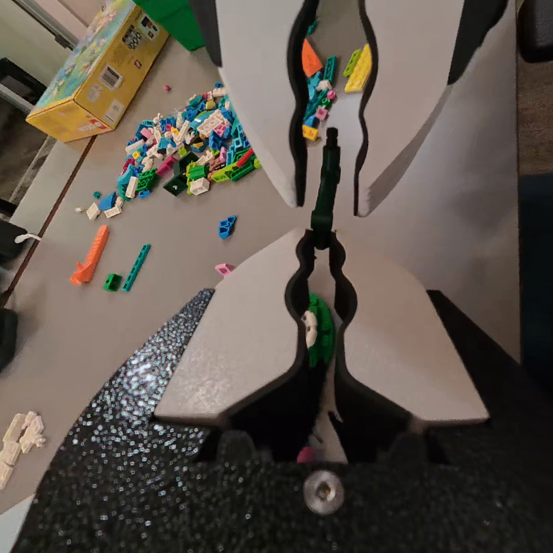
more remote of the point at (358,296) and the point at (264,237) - the point at (264,237)
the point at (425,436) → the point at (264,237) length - 20.8 centimetres
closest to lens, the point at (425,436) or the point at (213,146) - the point at (425,436)
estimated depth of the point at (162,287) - 30.8 centimetres
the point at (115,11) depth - 56.9 centimetres
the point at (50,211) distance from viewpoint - 54.7 centimetres
